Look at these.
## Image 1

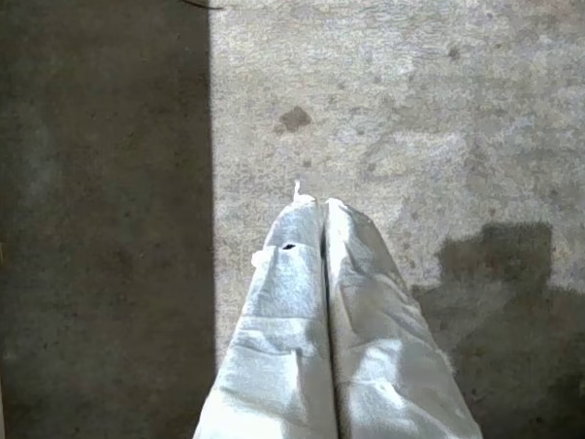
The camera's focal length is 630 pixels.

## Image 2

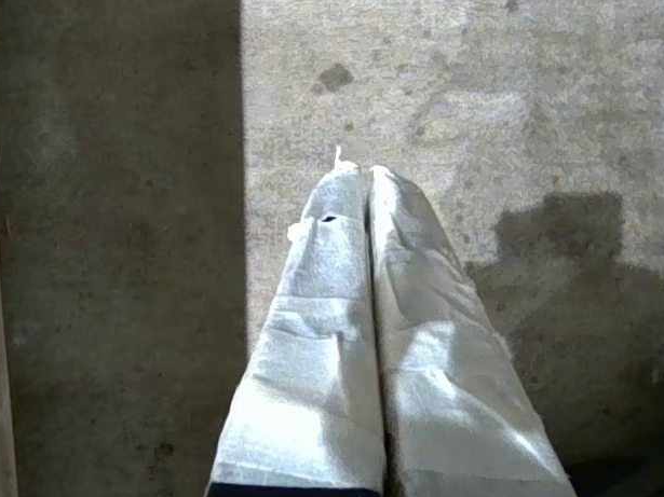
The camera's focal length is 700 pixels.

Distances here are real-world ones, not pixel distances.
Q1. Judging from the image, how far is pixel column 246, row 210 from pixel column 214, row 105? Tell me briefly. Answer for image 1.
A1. Straight line: 0.091 m.

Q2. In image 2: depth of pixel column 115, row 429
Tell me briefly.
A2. Approximately 0.567 m.

